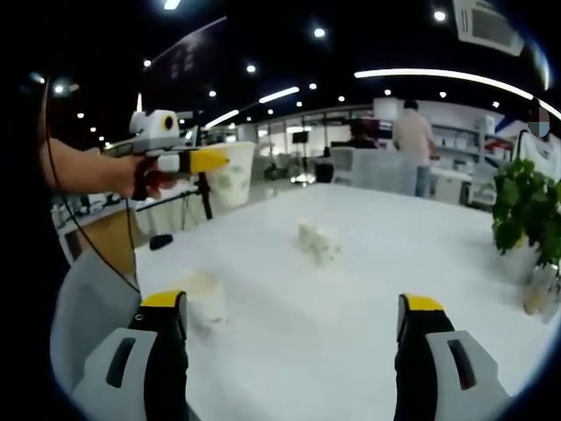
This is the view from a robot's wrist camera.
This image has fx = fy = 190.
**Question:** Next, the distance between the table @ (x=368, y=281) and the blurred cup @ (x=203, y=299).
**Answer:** ~1.0 feet.

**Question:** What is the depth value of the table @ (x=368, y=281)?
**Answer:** ~1.1 feet.

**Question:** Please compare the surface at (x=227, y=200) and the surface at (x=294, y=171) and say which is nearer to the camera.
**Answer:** The surface at (x=227, y=200).

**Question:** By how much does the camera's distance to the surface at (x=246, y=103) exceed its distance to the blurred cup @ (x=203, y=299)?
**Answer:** ~15.1 feet.

